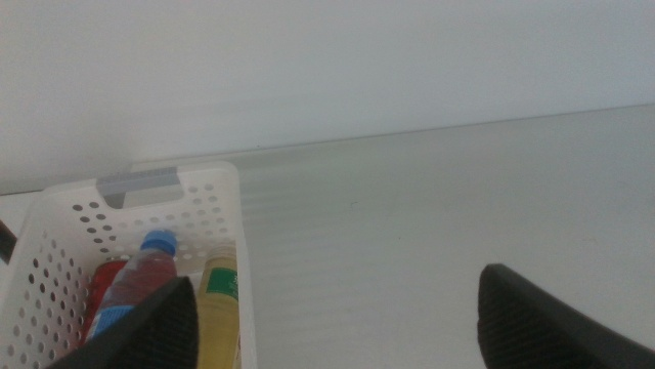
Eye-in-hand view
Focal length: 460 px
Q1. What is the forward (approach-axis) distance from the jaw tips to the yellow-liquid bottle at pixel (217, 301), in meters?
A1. Roughly 0.257 m.

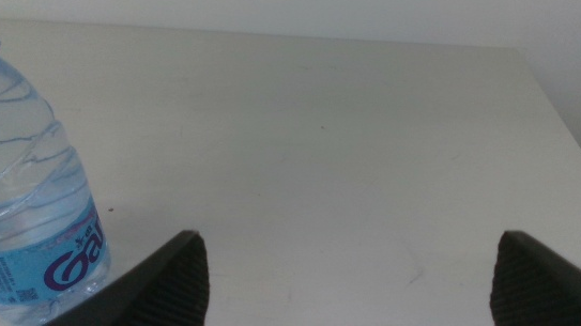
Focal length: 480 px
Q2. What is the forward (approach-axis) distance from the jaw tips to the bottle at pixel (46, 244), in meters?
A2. Roughly 0.095 m.

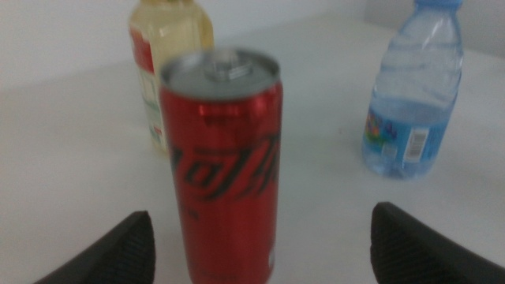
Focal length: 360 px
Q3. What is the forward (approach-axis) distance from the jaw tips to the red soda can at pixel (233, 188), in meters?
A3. Roughly 0.056 m.

